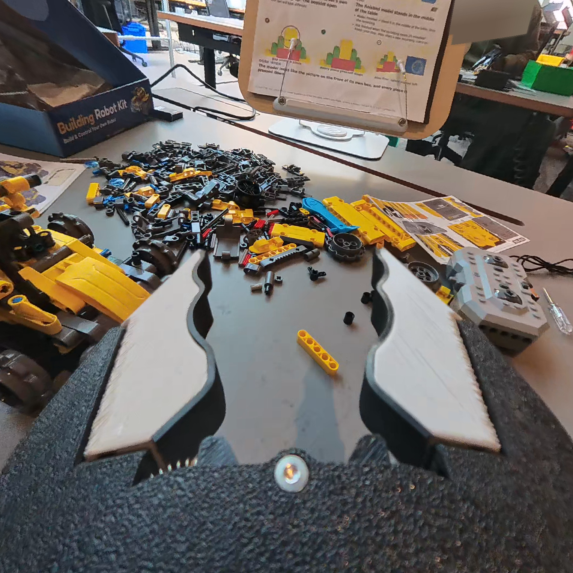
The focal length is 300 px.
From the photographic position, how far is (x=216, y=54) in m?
4.431

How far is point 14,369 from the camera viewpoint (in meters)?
0.153

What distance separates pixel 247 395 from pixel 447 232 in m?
0.322

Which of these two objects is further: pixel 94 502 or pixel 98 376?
pixel 98 376

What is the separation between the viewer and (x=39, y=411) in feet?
0.572

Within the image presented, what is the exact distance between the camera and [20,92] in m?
0.369

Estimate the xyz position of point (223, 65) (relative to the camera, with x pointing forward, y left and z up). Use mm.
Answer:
(4278, 888, 3175)

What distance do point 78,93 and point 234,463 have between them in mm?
539

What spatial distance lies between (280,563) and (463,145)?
3.031m

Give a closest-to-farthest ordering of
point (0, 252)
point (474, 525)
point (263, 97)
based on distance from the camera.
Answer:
1. point (474, 525)
2. point (0, 252)
3. point (263, 97)

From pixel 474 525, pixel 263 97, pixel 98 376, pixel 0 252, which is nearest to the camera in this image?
pixel 474 525

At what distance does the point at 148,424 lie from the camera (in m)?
0.064

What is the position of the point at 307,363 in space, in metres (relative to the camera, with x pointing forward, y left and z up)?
(0.217, -0.016, -0.054)

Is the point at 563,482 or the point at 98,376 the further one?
the point at 98,376

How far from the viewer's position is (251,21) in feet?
1.479

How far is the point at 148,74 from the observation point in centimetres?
362.6

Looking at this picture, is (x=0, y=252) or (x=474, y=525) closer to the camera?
(x=474, y=525)

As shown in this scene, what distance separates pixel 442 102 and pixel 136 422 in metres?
0.588

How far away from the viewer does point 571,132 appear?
340.0 cm

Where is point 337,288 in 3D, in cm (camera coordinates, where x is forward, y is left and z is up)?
(27.9, -4.8, -0.1)

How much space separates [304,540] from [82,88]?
56.6 centimetres

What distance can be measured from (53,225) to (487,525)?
0.309 m

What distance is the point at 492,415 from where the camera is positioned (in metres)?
0.065
